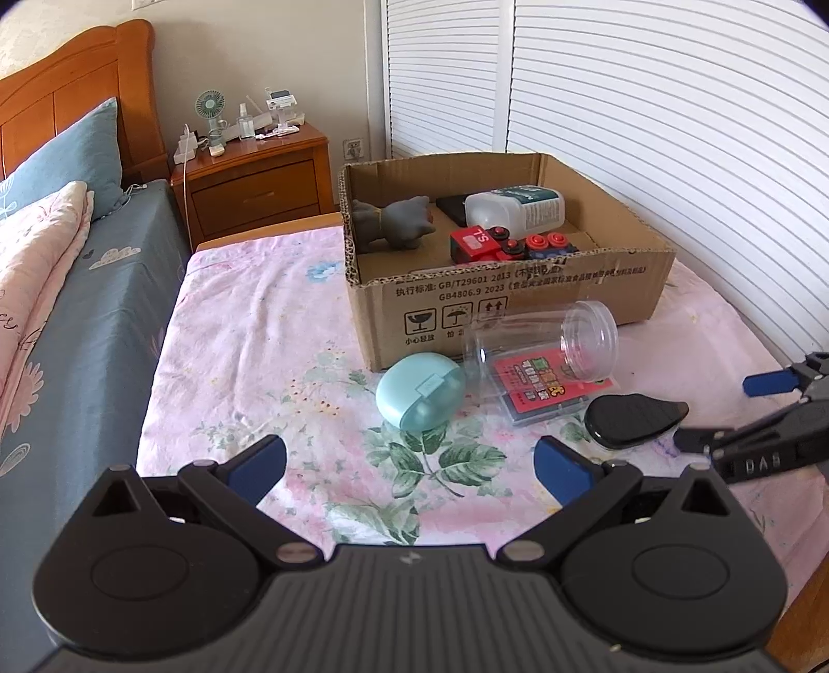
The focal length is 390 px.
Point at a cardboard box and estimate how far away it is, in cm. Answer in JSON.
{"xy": [518, 290], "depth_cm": 24.1}
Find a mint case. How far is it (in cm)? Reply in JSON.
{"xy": [418, 391], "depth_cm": 23.0}
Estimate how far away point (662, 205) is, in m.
0.481
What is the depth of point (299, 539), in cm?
6.4
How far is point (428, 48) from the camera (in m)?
0.900
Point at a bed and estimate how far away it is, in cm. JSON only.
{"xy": [259, 332], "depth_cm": 30.4}
